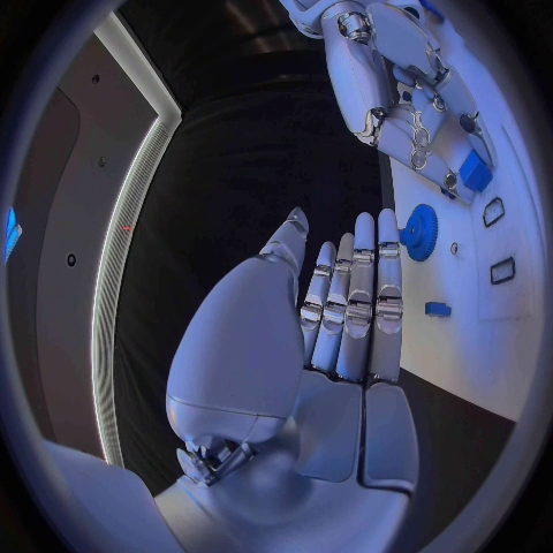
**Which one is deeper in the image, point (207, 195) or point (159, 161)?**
Point (159, 161), it's more distant.

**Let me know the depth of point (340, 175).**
Estimated at 614 millimetres.

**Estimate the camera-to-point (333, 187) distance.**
The camera is 611 millimetres from point (333, 187).

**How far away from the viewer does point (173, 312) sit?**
704 millimetres.

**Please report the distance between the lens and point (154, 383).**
Its depth is about 682 millimetres.

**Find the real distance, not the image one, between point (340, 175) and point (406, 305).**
Approximately 587 millimetres.

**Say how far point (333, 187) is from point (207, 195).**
It's about 642 millimetres.

